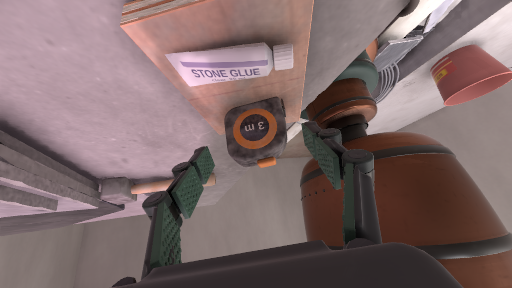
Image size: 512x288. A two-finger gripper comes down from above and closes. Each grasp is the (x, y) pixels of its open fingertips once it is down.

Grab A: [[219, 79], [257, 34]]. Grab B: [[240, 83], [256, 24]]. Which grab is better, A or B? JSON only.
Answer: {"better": "B", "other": "finger_hits_object"}

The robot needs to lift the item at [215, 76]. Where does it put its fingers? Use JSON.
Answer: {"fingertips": [[226, 29], [243, 81]]}

